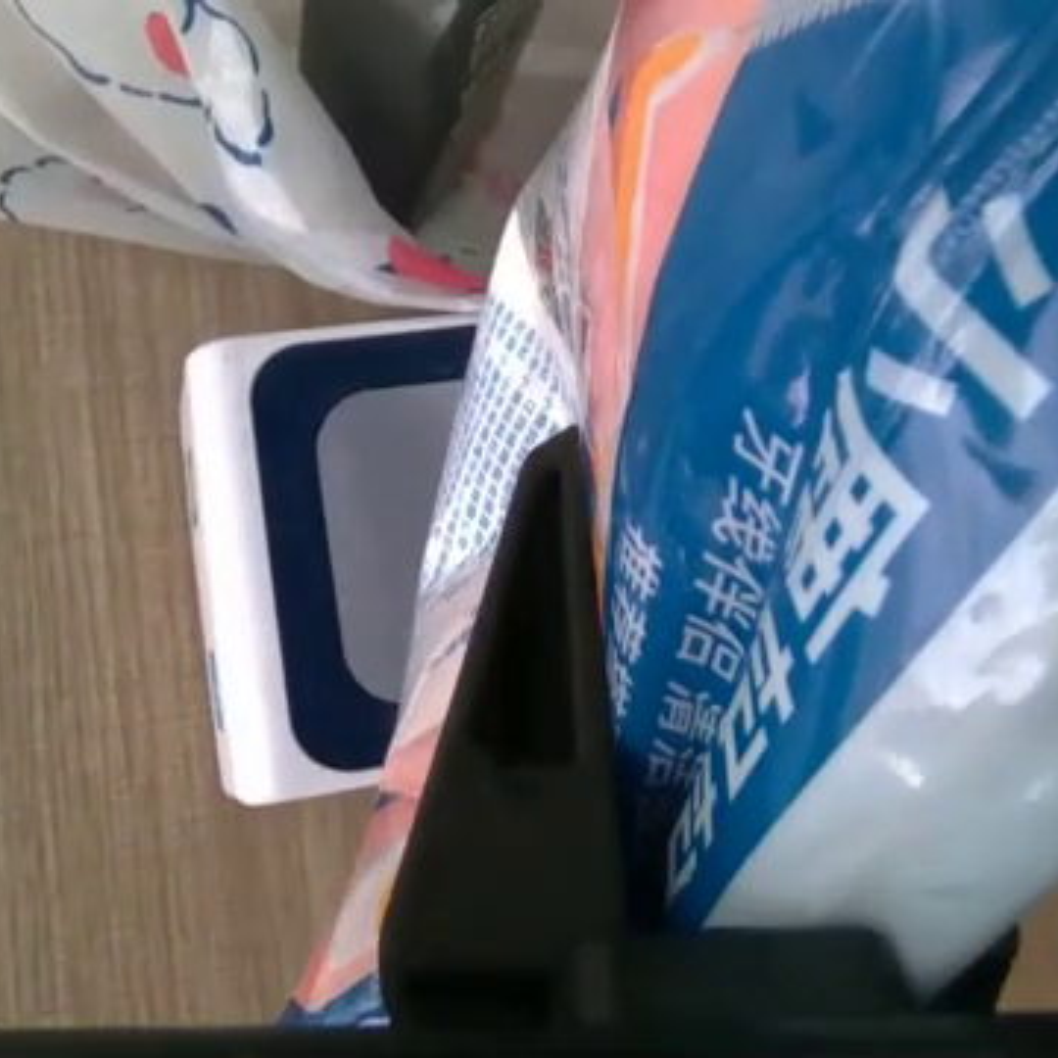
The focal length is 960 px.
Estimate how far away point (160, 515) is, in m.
0.23
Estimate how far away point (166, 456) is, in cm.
23.5
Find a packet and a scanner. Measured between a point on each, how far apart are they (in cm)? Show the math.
Packet: pixel (985, 442), depth ≈ 5.3 cm
Scanner: pixel (295, 559), depth ≈ 18.7 cm
Difference across the image ≈ 7.4 cm
Depth difference = 18.7 - 5.3 = 13.4 cm
Distance = sqrt(difference across the image^2 + depth difference^2) = sqrt(7.4^2 + 13.4^2) = 15.3 cm
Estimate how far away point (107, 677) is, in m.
0.22
